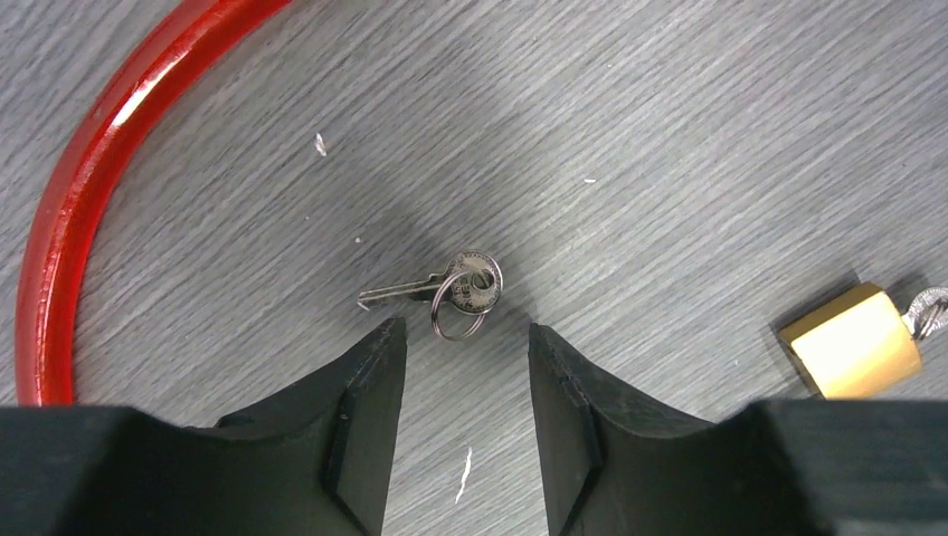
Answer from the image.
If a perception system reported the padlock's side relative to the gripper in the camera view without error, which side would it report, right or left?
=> Right.
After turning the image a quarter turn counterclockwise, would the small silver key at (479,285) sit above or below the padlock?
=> Below.
